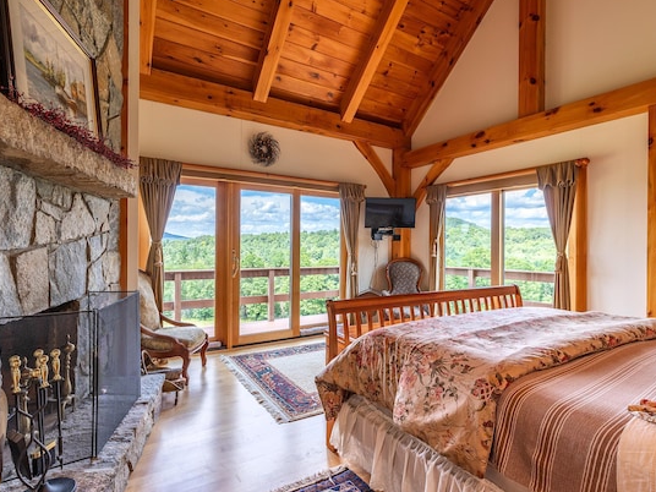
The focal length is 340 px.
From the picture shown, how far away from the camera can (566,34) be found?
11.6ft

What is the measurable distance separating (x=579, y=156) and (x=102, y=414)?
4426 mm

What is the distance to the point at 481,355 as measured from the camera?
4.54 ft

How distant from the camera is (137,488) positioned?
5.60 ft

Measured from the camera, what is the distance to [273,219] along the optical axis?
170 inches

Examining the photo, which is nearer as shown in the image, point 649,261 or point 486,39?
point 649,261

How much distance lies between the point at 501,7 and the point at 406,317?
3775mm

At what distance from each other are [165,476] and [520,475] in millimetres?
1718

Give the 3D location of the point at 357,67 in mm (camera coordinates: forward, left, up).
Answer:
(4246, -370, 2228)

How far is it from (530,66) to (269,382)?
4194mm

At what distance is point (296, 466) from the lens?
1922 millimetres

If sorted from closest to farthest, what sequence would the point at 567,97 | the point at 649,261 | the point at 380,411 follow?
the point at 380,411 < the point at 649,261 < the point at 567,97

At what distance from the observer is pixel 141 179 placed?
11.0 feet

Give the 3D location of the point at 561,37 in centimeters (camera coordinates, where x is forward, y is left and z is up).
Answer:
(357, -241, 216)

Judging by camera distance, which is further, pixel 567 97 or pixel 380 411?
pixel 567 97

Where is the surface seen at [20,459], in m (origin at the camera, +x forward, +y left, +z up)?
(1.17, 1.08, -0.75)

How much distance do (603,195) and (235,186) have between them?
3.79m

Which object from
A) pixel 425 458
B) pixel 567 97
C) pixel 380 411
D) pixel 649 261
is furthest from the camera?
pixel 567 97

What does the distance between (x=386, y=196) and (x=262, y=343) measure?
2.82m

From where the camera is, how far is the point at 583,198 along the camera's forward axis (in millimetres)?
3425

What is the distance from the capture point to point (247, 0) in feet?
11.0

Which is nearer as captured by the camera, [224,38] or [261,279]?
[224,38]

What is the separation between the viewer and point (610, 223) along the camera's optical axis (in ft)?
10.7
